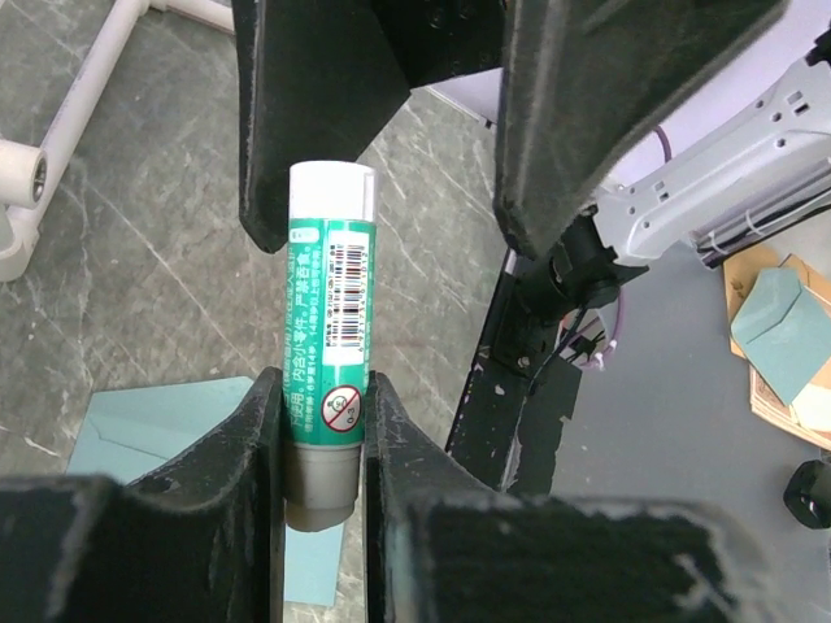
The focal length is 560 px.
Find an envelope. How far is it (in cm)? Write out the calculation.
Position in the image: (787, 334)
Opposite edges: (752, 291), (817, 372)
Span in pixels = sqrt((817 - 752)^2 + (372 - 291)^2) = 104 px
True span ≈ 14.3 cm
Depth = focal length * true span / span in pixels = 560 * 14.3 / 104 = 77.0 cm
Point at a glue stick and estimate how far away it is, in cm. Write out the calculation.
Position in the image: (331, 187)
Opposite edges: (321, 529), (333, 162)
Span in pixels = sqrt((333 - 321)^2 + (529 - 162)^2) = 367 px
True span ≈ 7.8 cm
Depth = focal length * true span / span in pixels = 560 * 7.8 / 367 = 11.9 cm
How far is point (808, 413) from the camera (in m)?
0.743
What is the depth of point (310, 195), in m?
0.115
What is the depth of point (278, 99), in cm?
13.6
